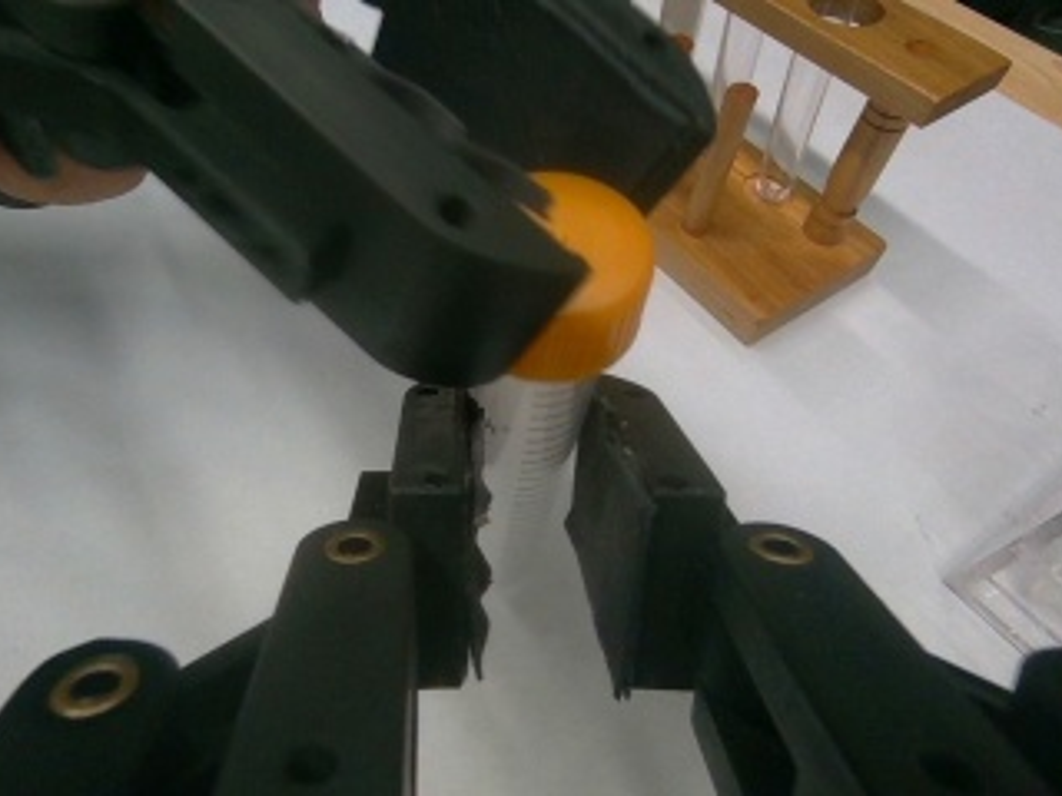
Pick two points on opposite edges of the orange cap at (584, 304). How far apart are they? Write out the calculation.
Physical size ≈ 2.2 cm
Edge pixels: (575, 378), (599, 184)
Size in pixels = √((599 − 575)² + (378 − 184)²) = 195 px
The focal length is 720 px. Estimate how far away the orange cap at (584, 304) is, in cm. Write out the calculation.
Distance from the camera = focal length × physical size ÷ size in pixels = 720 × 2.2 ÷ 195 = 8.1 cm
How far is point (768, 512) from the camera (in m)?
0.218
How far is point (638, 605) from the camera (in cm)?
7.9
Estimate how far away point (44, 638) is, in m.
0.194
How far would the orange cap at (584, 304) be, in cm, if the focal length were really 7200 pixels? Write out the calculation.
Distance from the camera = focal length × physical size ÷ size in pixels = 7200 × 2.2 ÷ 195 = 81.2 cm
